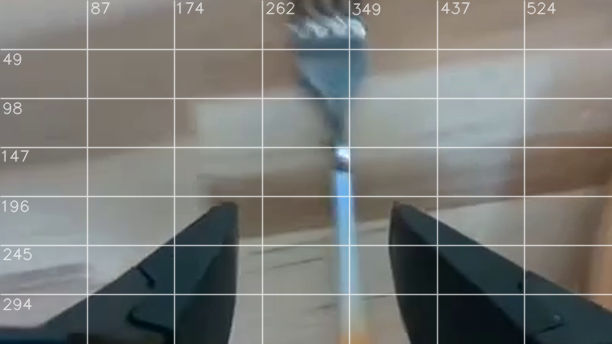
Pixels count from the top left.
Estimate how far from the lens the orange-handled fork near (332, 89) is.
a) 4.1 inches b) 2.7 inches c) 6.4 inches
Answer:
c)
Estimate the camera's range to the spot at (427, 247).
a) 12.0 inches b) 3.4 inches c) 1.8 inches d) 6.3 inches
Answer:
b)
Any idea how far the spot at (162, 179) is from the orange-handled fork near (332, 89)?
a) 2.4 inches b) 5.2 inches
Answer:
a)
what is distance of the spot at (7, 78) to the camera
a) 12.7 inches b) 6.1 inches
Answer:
b)
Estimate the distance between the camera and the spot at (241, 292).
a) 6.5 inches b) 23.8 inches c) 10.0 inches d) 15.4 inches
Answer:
a)
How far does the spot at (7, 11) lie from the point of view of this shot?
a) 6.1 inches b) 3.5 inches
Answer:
a)
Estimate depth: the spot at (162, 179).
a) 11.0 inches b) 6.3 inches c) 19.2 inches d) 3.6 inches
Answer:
b)
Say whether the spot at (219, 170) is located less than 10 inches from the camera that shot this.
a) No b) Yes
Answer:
b)
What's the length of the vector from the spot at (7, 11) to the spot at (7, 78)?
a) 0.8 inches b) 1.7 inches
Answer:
a)
